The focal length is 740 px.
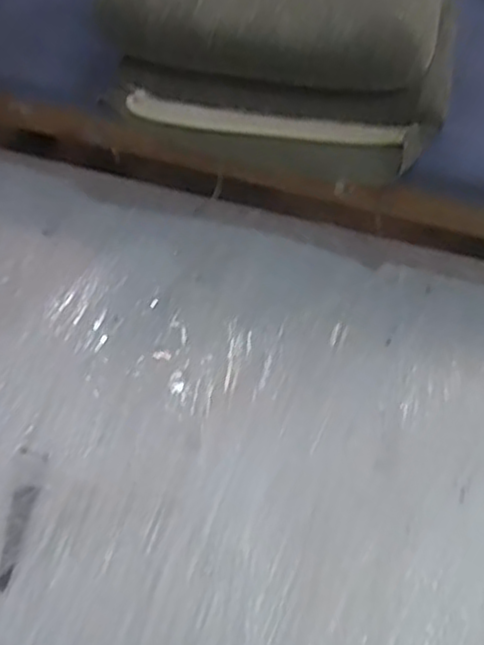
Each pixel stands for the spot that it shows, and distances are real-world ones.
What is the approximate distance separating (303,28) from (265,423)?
1.546ft

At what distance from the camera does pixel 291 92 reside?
971mm

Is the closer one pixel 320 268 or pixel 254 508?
pixel 254 508

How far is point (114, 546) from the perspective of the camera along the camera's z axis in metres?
0.753

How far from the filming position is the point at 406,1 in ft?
3.201

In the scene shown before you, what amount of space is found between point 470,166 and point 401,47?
0.219 m

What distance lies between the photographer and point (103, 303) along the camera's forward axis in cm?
96.6

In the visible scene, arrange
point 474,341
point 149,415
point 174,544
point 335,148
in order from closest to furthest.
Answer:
1. point 174,544
2. point 149,415
3. point 474,341
4. point 335,148

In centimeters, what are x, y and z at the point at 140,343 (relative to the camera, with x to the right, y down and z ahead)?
(-12.4, 2.6, 90.9)

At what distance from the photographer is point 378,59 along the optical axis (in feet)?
2.948

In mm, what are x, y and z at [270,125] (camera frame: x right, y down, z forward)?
(39, -267, 1022)

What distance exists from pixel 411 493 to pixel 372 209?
17.97 inches

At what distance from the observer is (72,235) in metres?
1.063

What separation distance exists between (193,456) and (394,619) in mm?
268

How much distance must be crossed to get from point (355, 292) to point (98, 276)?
34.7cm

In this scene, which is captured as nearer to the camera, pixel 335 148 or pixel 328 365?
pixel 328 365

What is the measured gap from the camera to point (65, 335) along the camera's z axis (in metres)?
0.930

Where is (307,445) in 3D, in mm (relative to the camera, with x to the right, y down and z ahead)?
(74, 138, 831)

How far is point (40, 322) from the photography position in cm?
94.7

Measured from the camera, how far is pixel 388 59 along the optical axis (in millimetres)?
899

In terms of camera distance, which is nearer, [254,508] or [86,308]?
[254,508]

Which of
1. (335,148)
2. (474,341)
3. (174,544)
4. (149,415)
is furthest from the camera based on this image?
(335,148)

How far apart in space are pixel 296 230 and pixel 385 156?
0.168 m
